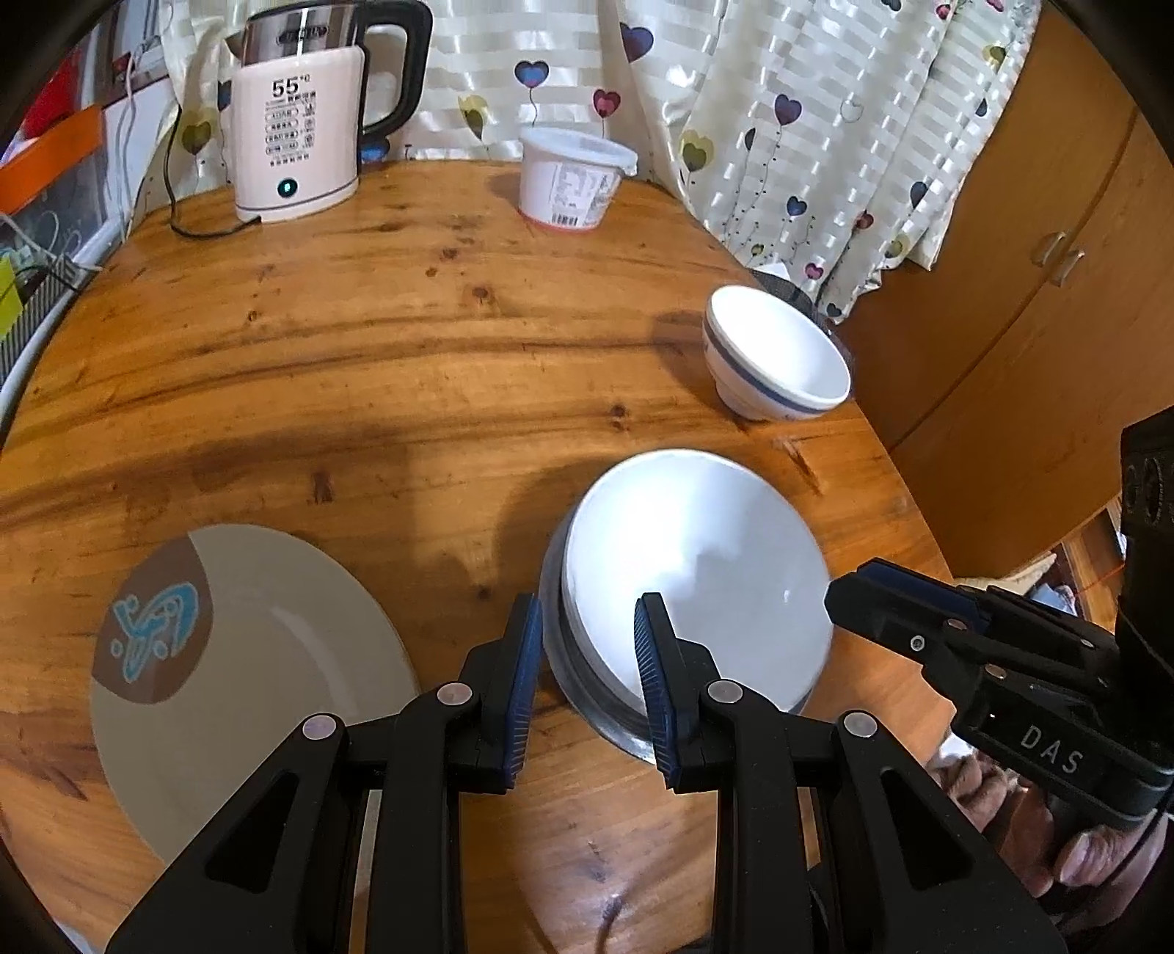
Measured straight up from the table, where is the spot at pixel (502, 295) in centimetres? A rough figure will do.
It's 0 cm up.
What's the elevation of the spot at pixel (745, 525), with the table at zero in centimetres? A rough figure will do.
It's 6 cm up.
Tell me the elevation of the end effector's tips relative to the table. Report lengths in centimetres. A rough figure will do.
The drop is 7 cm.
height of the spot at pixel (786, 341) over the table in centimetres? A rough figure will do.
Its height is 4 cm.
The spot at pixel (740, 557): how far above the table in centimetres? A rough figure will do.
It's 5 cm up.
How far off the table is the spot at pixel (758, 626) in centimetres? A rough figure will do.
Its height is 5 cm.
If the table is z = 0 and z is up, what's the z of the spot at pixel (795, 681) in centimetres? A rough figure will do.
Its height is 6 cm.
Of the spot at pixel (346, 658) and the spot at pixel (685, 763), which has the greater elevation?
It's the spot at pixel (685, 763).
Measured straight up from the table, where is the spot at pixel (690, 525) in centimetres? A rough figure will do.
Its height is 5 cm.
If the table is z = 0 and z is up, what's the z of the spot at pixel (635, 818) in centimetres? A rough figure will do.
It's 0 cm up.
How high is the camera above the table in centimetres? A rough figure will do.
It's 19 cm up.
